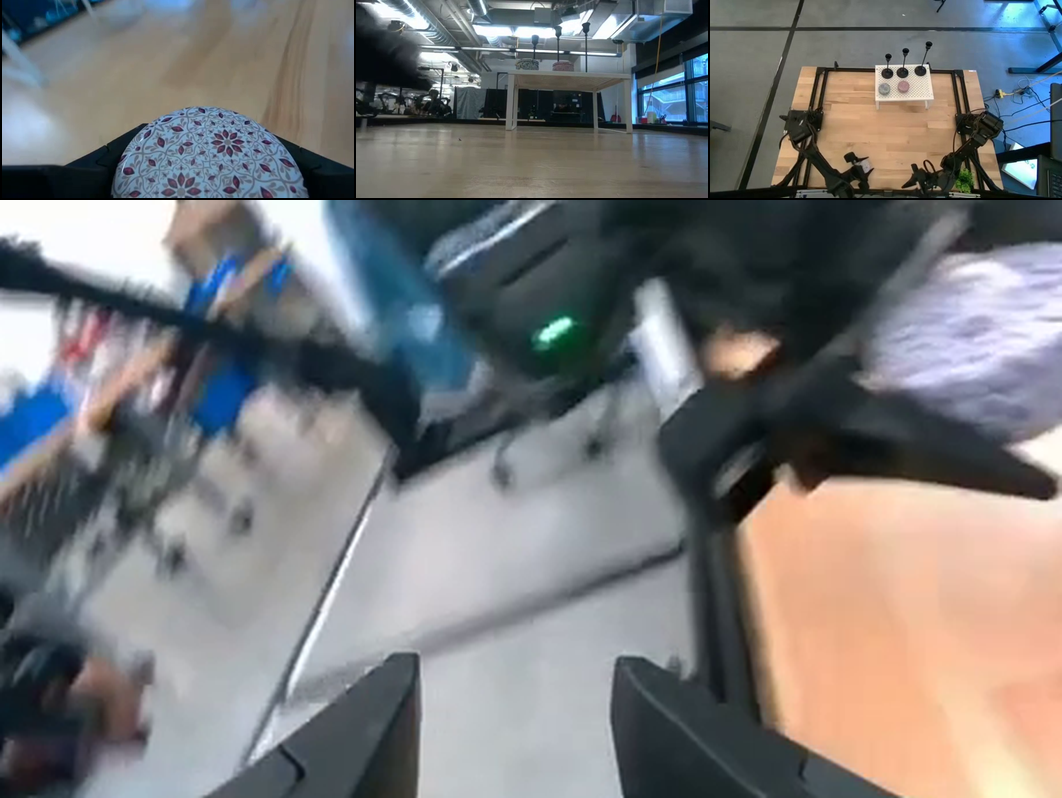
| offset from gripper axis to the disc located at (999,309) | 14.9 cm to the right, then 4.8 cm up |
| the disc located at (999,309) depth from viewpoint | 21.8 cm |
